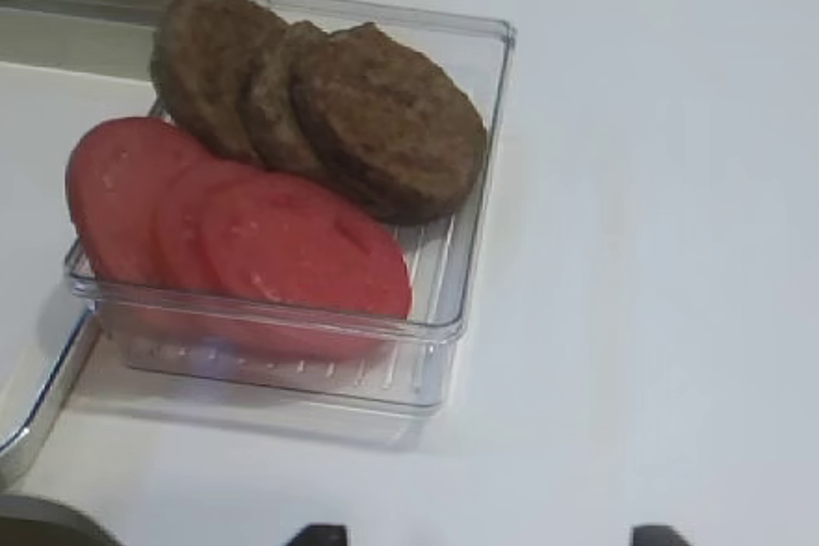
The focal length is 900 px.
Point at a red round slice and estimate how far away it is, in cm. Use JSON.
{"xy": [288, 242], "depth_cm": 33.8}
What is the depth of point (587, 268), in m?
0.393
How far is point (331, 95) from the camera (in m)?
0.358
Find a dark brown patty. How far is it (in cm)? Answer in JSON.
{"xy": [400, 140], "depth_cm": 37.3}
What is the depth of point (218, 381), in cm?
33.6
